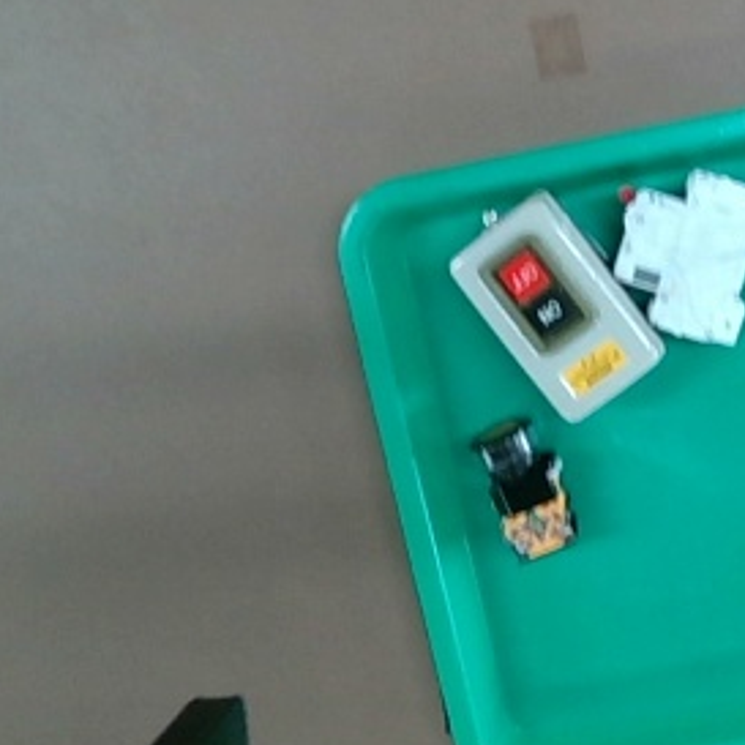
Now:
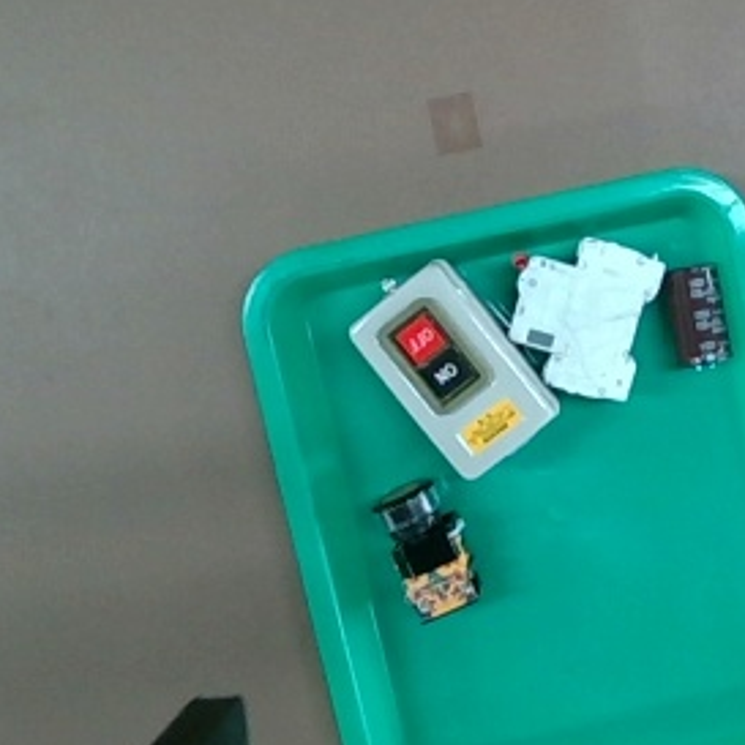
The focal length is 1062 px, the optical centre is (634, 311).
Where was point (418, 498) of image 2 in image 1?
[517, 436]
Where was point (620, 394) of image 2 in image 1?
[729, 337]
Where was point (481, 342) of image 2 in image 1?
[586, 281]
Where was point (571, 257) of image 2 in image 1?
[680, 191]
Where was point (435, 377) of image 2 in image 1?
[538, 316]
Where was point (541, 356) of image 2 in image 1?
[647, 295]
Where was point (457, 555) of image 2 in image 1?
[555, 495]
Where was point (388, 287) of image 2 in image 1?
[490, 221]
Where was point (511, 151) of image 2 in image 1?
[618, 77]
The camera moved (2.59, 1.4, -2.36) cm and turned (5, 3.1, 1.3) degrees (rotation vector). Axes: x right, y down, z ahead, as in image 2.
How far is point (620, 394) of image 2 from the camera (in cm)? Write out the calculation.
Match in image 1: (729, 337)
Lens distortion: small
Without the rotation = (729, 337) rotated by (-5, -3.1, -1.3) degrees = (673, 428)
Parallax in x = 673 - 620 = 53 px
Pixels from centre = 673 - 634 = 39 px
Depth = (focal length · move right - pixels from centre · move ahead) / parallax = (1062 · 2.59 - 39 · (-2.36)) / 53 = (2750.58 - (-92.04)) / 53 = 2842.62 / 53 = 53.6 cm
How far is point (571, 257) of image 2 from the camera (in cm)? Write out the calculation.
Match in image 1: (680, 191)
Lens distortion: small
Without the rotation = (680, 191) rotated by (-5, -3.1, -1.3) degrees = (621, 284)
Parallax in x = 621 - 571 = 50 px
Pixels from centre = 621 - 634 = -13 px
Depth = (focal length · move right - pixels from centre · move ahead) / parallax = (1062 · 2.59 - (-13) · (-2.36)) / 50 = (2750.58 - 30.68) / 50 = 2719.9 / 50 = 54.4 cm
